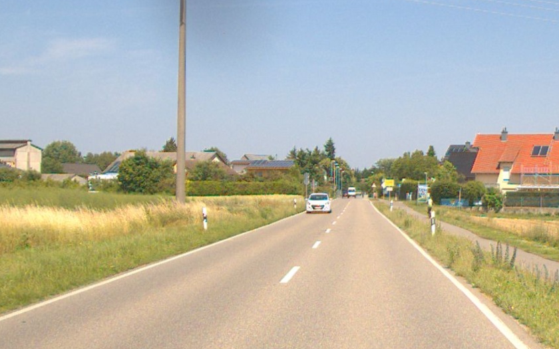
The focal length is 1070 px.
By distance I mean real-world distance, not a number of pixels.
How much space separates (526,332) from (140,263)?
12302 millimetres

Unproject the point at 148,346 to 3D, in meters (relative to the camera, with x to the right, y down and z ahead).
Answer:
(-1.30, 1.64, 10.90)

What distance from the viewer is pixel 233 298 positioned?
1564 centimetres

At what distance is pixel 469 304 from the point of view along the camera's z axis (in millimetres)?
15057

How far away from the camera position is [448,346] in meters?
11.0

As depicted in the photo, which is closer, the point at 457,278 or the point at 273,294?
the point at 273,294

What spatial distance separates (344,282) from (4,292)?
5.75m

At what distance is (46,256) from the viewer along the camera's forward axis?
23150 mm

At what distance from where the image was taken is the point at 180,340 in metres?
11.3

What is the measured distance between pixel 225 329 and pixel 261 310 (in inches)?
72.6

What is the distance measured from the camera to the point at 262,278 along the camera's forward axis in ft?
62.0

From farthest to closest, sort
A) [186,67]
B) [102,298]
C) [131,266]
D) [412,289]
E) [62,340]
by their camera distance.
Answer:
[186,67]
[131,266]
[412,289]
[102,298]
[62,340]

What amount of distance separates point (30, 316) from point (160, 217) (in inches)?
1180

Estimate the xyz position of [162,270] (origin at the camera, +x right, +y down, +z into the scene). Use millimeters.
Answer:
(-2285, 1821, 21624)

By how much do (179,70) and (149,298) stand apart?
30144mm

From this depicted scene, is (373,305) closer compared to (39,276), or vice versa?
(373,305)

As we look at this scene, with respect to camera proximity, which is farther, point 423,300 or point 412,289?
point 412,289

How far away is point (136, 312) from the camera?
14.0 meters

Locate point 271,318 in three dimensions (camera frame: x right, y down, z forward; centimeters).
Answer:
(-9, 167, 1316)

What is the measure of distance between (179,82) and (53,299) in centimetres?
2995

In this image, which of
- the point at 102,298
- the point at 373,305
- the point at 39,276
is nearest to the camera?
the point at 373,305

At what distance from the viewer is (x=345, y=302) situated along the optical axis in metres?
15.2

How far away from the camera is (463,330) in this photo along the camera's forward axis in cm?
1229
